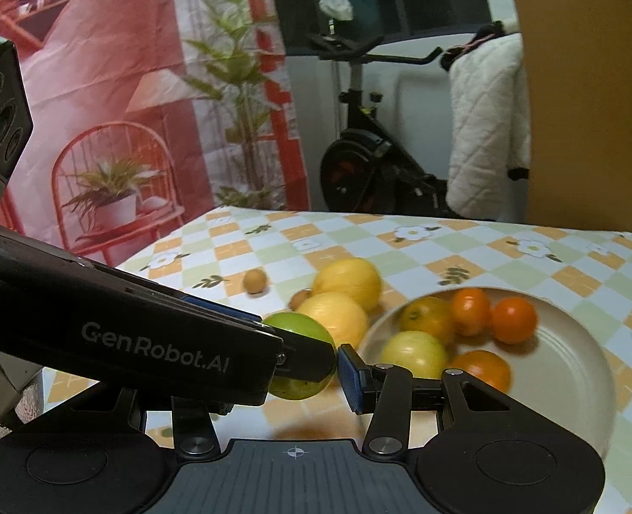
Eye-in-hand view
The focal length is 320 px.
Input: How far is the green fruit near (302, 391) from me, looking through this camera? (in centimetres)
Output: 13.1 cm
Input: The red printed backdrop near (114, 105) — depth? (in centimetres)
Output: 75.1 cm
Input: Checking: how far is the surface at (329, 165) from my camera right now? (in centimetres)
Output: 146.7 cm
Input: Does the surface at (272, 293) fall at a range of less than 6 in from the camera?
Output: No
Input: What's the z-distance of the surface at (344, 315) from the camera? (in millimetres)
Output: 226 mm
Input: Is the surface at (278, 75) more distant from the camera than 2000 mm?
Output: No
